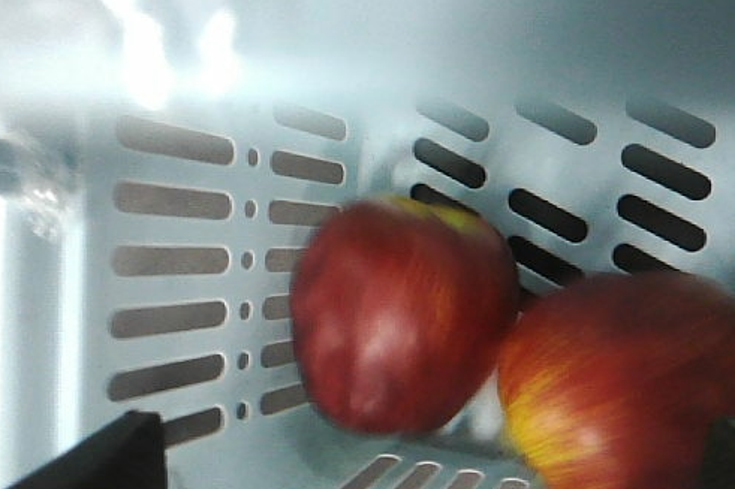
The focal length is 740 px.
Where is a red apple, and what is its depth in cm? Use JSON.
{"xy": [404, 289], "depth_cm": 22.1}
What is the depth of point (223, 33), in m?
0.21
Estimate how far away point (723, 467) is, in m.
0.12
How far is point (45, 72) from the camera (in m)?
0.17
